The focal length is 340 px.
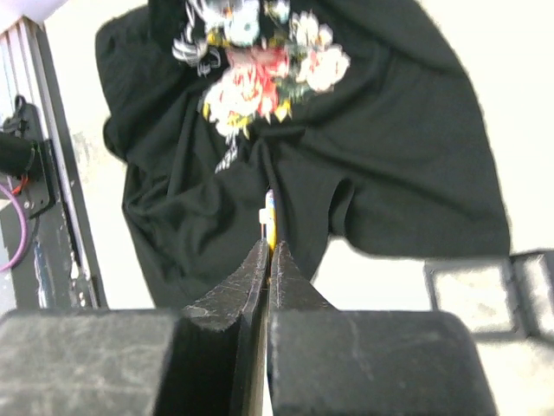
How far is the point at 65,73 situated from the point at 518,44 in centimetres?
64.1

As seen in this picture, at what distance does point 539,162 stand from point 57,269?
1.950 ft

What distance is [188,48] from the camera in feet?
1.258

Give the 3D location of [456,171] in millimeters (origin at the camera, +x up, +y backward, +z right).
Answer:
(33, -317, 162)

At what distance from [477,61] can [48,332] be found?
1.326ft

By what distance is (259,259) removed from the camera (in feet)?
0.389

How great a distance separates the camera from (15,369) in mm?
31

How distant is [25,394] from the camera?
0.029 metres

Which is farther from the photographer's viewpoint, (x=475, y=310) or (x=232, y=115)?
(x=232, y=115)

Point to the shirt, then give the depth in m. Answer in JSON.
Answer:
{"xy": [389, 156], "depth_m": 0.342}

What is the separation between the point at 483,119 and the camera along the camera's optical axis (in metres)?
0.322

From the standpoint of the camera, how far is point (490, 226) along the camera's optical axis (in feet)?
0.976

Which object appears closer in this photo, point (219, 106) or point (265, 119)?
point (265, 119)

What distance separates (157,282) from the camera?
0.401 meters

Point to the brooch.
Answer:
(272, 217)

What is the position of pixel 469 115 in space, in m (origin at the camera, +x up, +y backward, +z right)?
(0.087, -0.324, 0.178)

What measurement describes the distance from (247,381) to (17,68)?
2.535 ft

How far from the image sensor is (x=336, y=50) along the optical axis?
390 millimetres
